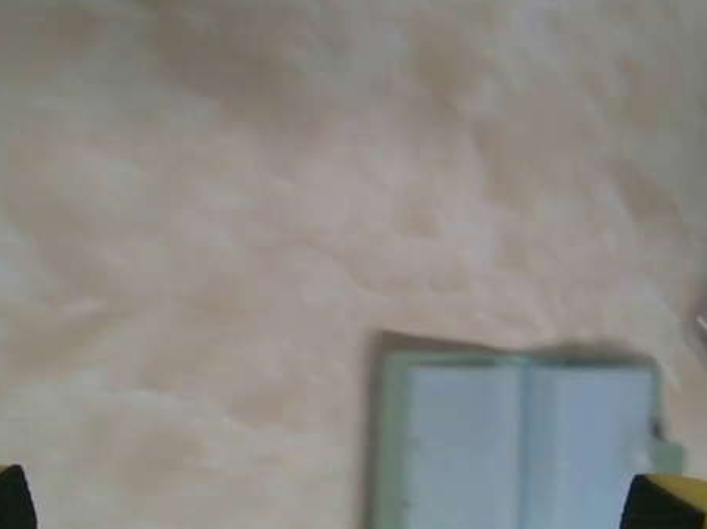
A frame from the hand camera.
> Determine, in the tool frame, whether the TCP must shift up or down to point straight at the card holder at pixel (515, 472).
Shift down.
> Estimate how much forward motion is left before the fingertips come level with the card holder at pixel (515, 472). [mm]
It's 136 mm.
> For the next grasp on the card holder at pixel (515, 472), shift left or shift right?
Right, as far as I can tell.
